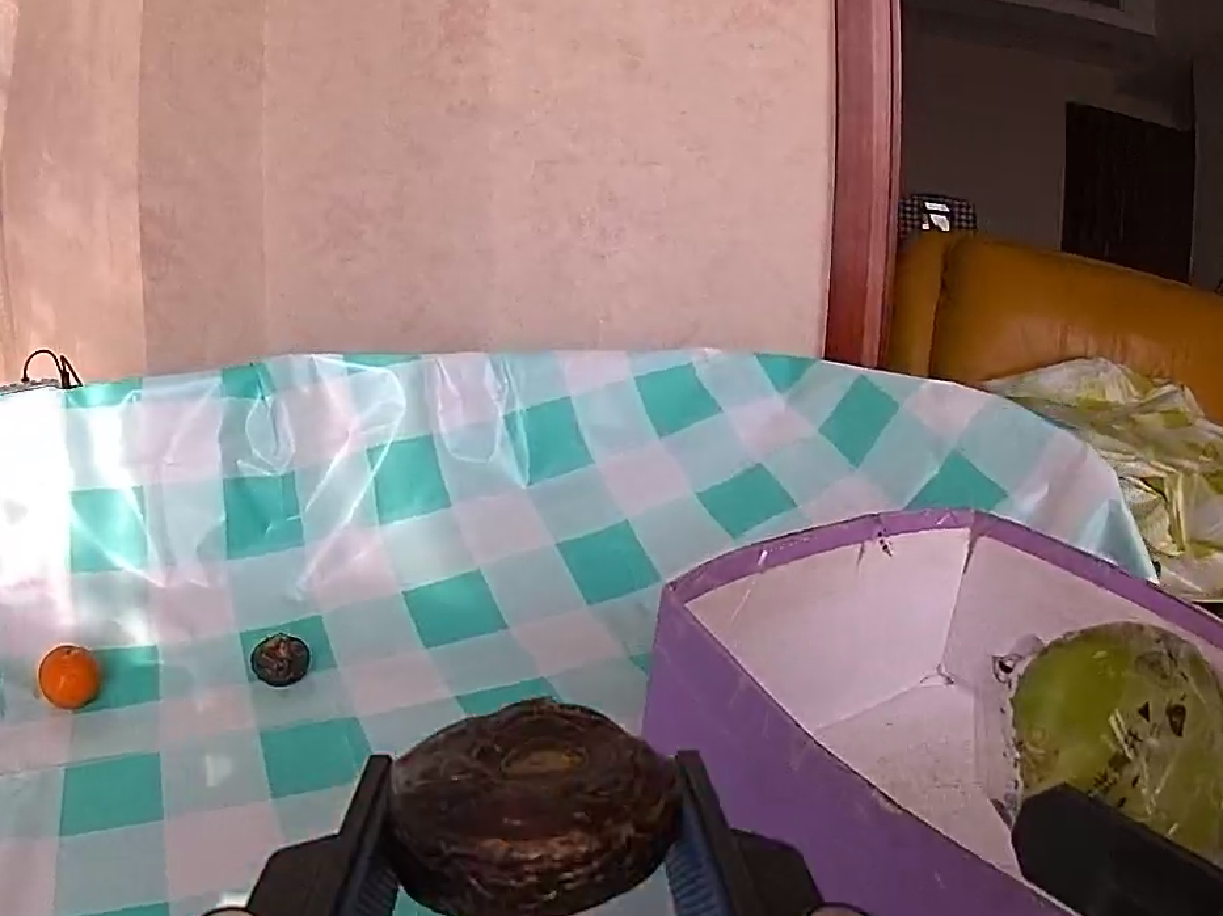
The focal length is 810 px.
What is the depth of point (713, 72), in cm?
74.3
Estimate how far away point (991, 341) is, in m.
1.231
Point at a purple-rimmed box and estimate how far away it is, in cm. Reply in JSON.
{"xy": [821, 666], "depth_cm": 41.1}
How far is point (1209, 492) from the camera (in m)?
0.891
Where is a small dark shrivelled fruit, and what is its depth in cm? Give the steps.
Position in the image: (538, 807)
Endpoints: (391, 813), (678, 806)
Size in pixels = √((678 − 391)² + (813 − 806)²) = 287 px
Real size ≈ 3.8 cm
Depth = focal length × real size / size in pixels = 810 × 3.8 / 287 = 10.7 cm
